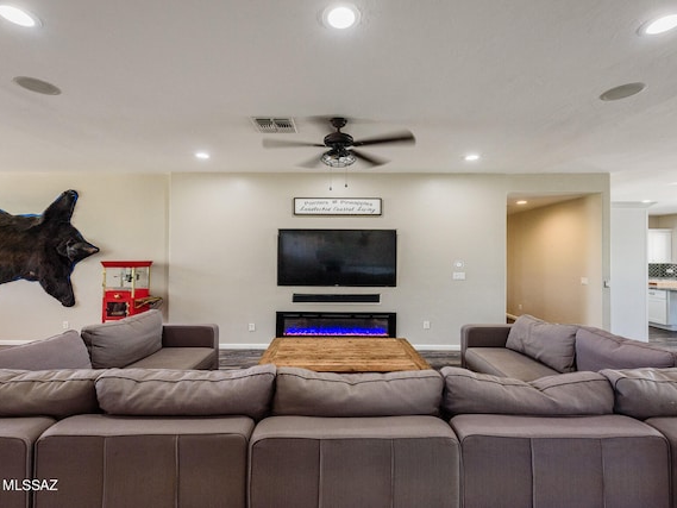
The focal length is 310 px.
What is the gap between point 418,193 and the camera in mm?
4631

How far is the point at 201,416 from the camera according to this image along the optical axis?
3.81 ft

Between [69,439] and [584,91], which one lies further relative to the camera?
[584,91]

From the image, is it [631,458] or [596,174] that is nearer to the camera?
[631,458]

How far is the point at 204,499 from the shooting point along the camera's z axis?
105 centimetres

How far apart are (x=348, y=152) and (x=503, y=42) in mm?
1348

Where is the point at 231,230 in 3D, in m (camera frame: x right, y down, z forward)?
(-1.59, -0.35, 4.58)

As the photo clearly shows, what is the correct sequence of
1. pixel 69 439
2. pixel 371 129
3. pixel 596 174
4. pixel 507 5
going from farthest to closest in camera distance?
pixel 596 174 → pixel 371 129 → pixel 507 5 → pixel 69 439

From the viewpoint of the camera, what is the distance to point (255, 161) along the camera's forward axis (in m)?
3.98

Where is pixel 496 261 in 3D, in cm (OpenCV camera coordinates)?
(232, 11, 462)

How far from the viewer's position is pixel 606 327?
183 inches

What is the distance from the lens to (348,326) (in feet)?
14.9

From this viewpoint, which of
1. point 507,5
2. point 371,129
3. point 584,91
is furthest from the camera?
point 371,129

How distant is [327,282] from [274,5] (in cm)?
348

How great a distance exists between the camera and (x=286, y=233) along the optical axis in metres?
4.55

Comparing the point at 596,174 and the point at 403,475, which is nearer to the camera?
the point at 403,475

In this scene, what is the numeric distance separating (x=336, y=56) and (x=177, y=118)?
64.7 inches

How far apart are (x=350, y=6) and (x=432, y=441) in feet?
6.18

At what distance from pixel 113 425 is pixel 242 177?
3944mm

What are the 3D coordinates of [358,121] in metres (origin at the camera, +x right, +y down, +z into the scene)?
(0.17, -1.16, 2.74)

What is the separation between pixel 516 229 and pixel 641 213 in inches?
82.9

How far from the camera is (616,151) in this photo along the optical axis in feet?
11.8

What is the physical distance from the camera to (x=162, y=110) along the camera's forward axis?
101 inches
